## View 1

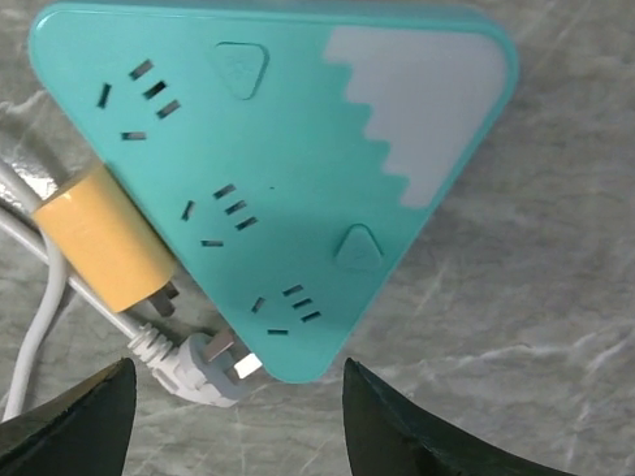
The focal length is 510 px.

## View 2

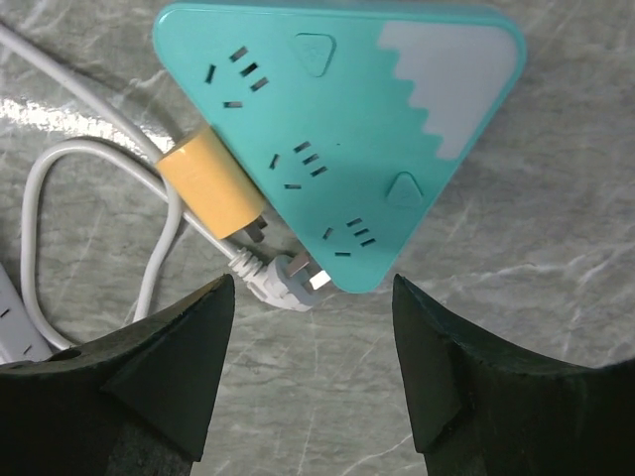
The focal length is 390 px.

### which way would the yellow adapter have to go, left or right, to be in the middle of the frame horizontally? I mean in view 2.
Right.

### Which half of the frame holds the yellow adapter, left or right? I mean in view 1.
Left.

